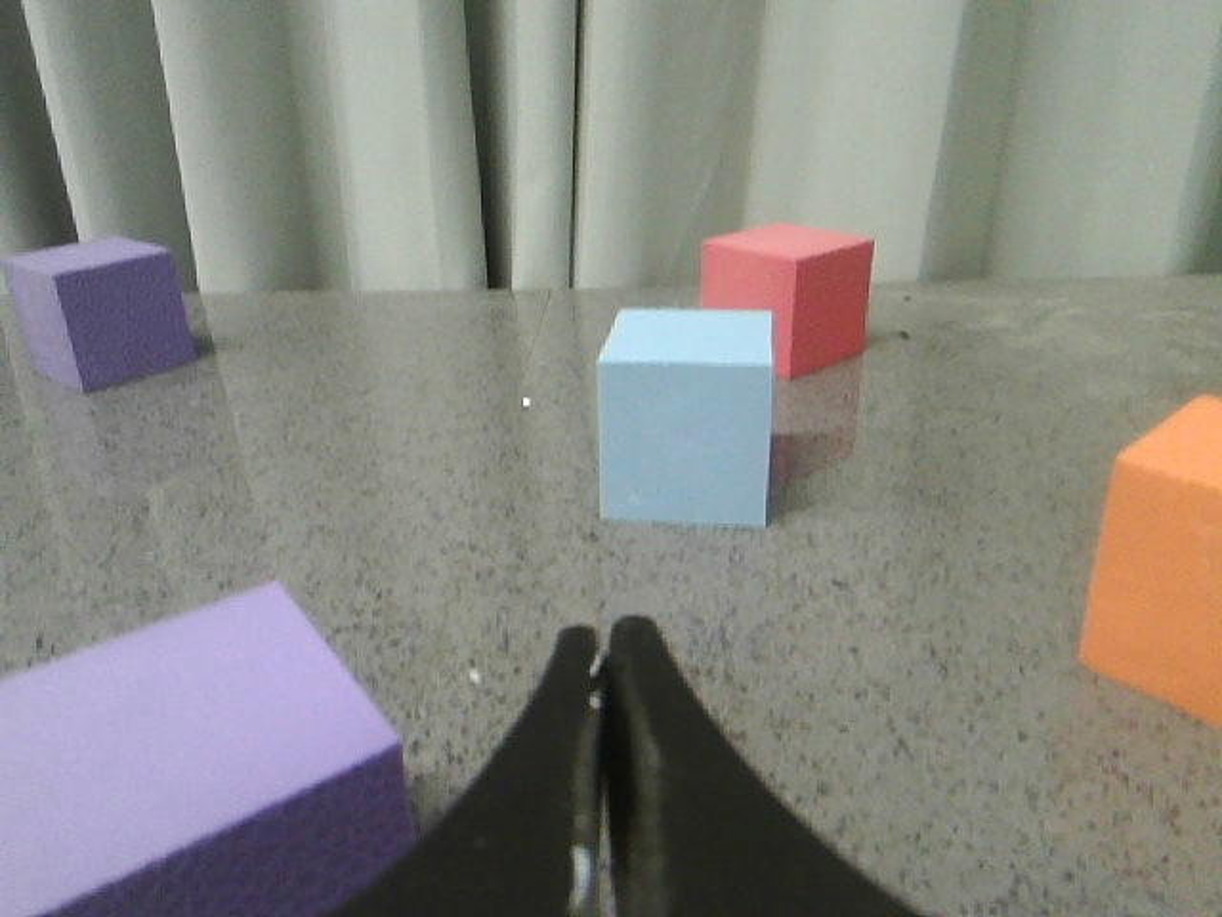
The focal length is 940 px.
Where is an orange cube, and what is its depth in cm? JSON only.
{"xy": [1161, 554], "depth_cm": 23.4}
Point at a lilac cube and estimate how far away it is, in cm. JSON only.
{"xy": [182, 765], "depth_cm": 15.0}
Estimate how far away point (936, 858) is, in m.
0.202
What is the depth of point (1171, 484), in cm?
22.8
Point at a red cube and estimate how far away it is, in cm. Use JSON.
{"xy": [787, 297], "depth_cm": 45.0}
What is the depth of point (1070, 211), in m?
0.623
